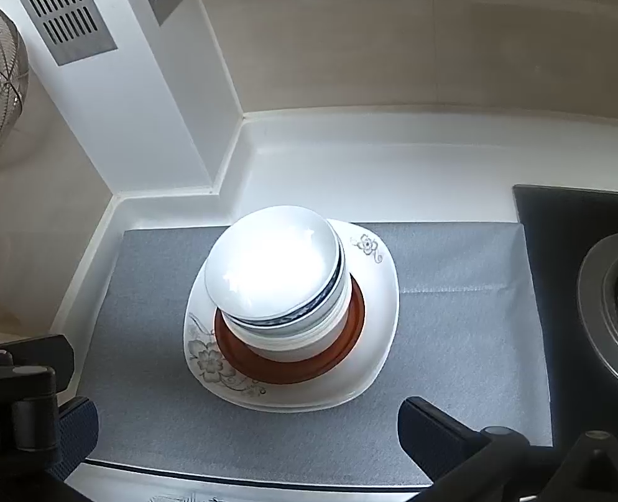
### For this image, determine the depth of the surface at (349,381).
The camera is 15 in from the surface at (349,381).

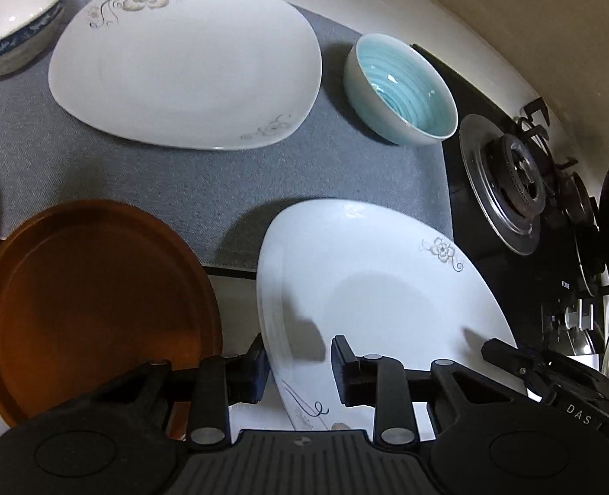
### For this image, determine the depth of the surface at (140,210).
The camera is 7 in from the surface at (140,210).

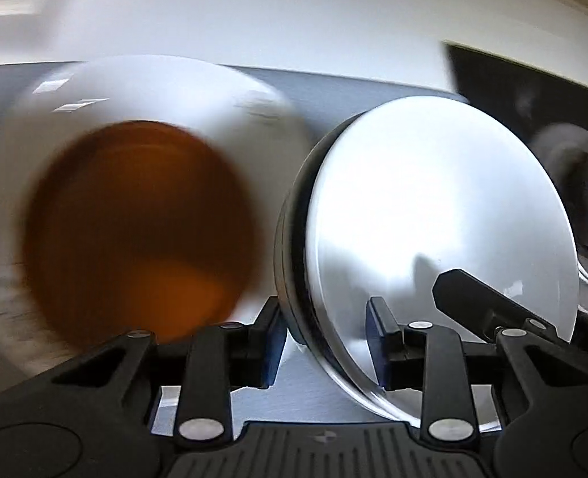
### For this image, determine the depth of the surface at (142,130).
The camera is 10 in from the surface at (142,130).

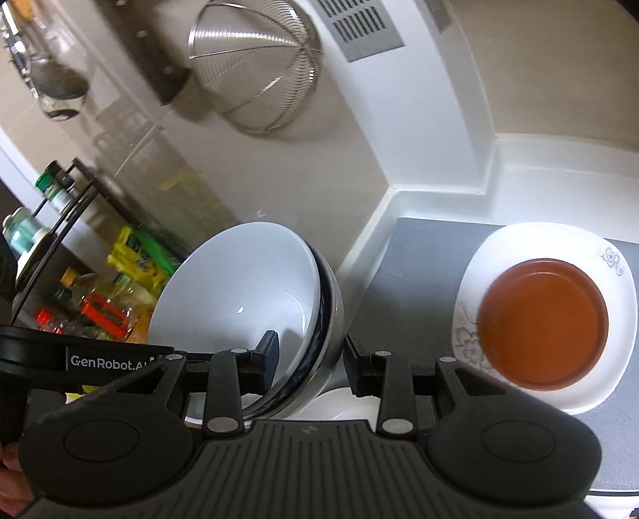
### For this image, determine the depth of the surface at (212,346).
The camera is 7 in from the surface at (212,346).

